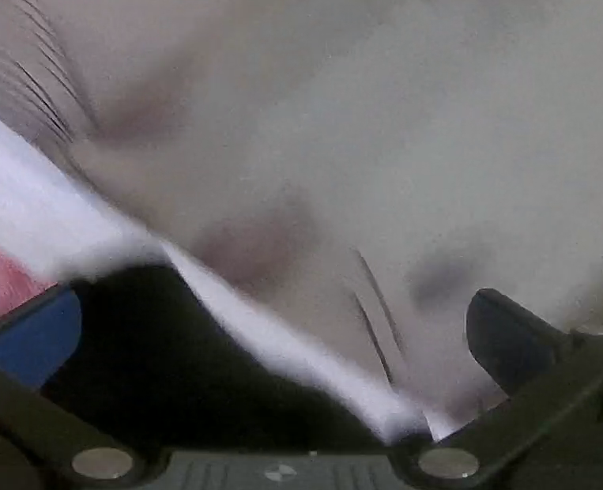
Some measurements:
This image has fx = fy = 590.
Euclidean distance pixel (571,84) to pixel (269,299) (centimetres) ... 23.8
Euclidean distance pixel (163,38) to pixel (18,140) (centimetres) ... 9.8
Euclidean distance pixel (316,199) to pixel (436,160) (centimetres) ... 7.5
farther of pixel (316,199) and pixel (19,414) ... pixel (316,199)
